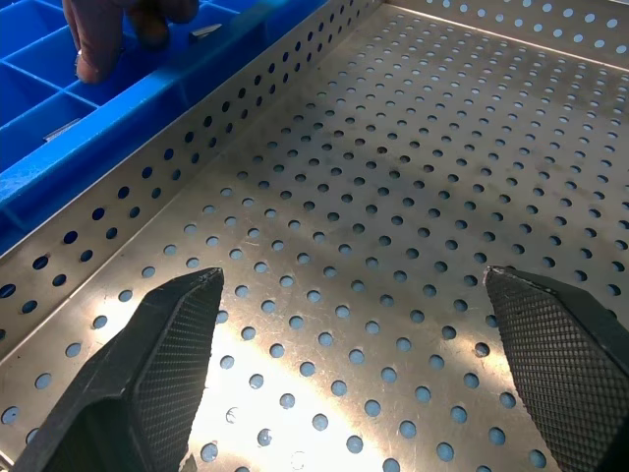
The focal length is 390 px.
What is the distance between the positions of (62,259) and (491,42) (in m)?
0.349

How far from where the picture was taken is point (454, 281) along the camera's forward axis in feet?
0.639

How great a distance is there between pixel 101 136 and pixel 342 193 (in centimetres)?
12.6

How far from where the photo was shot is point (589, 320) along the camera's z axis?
0.226 ft

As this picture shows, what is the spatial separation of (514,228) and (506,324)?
0.465 feet

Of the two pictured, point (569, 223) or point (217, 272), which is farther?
point (569, 223)

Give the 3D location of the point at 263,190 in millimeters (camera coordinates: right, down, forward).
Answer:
(-26, -26, 227)

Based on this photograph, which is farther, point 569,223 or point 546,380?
point 569,223

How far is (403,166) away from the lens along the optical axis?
24.1 centimetres

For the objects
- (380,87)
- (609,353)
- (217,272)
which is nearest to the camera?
(609,353)

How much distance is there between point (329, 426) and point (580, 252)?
16.4 cm

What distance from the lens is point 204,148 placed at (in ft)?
0.744

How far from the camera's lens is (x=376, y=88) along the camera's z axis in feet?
0.943

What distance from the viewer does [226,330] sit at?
17.8 centimetres

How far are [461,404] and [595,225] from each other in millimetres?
136

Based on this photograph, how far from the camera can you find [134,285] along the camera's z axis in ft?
0.624

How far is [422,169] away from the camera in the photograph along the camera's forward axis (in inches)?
9.42

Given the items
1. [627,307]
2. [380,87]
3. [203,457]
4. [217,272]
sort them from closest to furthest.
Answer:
[217,272] < [203,457] < [627,307] < [380,87]

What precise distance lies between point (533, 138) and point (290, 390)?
22.9 cm

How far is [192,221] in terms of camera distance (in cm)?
21.3

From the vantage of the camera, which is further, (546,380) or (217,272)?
(217,272)

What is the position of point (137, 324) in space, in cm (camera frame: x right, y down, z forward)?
(-3.1, 1.6, 7.0)

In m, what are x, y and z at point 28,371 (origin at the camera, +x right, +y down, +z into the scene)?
(-0.120, 0.058, 0.165)
